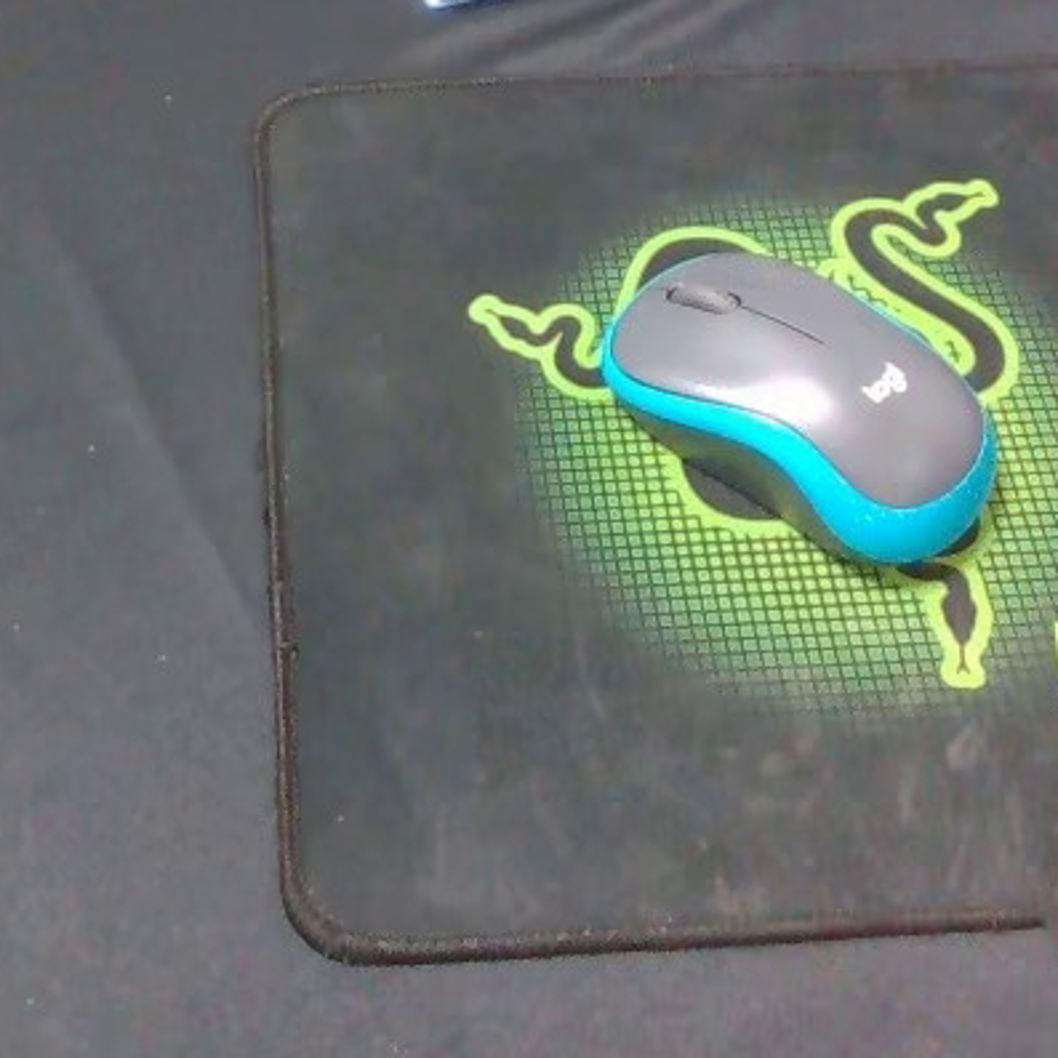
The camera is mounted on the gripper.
1. i wonder if the mouse is wider than 10 centimeters
Answer yes or no.
no
2. Estimate the physical length of the mouse from the picture. Use centimeters.
approx. 9.4 centimeters
3. From where this photo was taken, how far away is the mouse? Use centimeters.
approx. 36.8 centimeters
